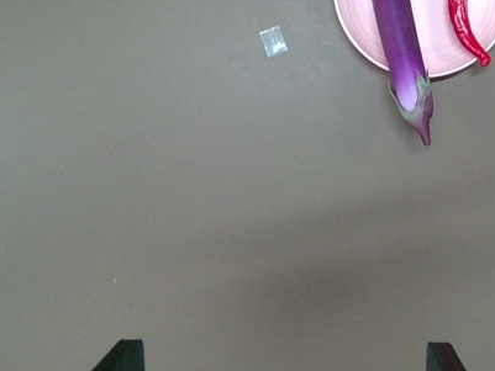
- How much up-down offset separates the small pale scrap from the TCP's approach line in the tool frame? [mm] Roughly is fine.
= up 176
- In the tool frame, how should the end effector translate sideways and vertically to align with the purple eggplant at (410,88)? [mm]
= right 104 / up 117
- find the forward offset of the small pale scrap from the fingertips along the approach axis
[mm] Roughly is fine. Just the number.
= 400
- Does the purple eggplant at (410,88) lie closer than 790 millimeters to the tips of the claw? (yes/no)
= yes
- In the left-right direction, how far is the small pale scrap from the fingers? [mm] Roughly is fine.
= left 41
